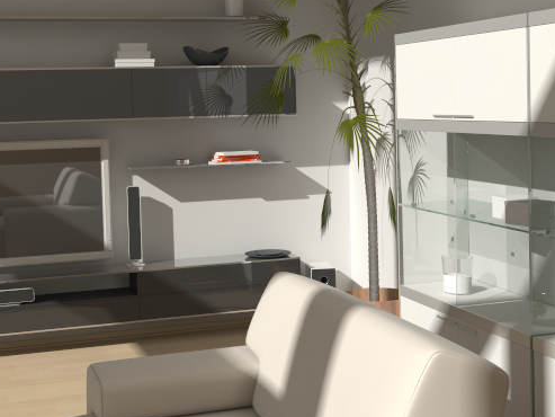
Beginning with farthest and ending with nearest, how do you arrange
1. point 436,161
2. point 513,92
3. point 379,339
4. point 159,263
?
point 159,263 > point 436,161 > point 513,92 > point 379,339

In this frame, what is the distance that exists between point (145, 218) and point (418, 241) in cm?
195

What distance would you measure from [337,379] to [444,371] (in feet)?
1.36

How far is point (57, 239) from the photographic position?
19.7 feet

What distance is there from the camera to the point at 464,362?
242 cm

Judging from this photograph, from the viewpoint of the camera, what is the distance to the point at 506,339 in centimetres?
410

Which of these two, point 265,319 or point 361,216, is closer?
point 265,319

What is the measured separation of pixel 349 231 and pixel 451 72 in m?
2.46

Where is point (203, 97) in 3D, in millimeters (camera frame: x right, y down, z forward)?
(-446, -668, 5993)

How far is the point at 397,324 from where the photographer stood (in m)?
2.65

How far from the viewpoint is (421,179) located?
5035 millimetres

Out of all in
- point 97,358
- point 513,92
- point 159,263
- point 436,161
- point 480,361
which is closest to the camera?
point 480,361

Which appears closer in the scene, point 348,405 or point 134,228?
point 348,405

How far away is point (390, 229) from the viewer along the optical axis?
6089 mm

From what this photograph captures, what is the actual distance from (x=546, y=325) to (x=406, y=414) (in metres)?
1.70

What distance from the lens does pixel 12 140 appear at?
5967 mm

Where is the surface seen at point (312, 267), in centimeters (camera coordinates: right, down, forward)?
(22, 38, 640)

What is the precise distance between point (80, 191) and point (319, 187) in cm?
157

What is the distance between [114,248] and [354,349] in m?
3.71

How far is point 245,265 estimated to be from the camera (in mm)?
6178

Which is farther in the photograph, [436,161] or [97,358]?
[97,358]

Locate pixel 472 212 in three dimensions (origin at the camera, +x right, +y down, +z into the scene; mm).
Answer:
(874, 17, 4462)

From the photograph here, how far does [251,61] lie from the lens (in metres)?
6.37
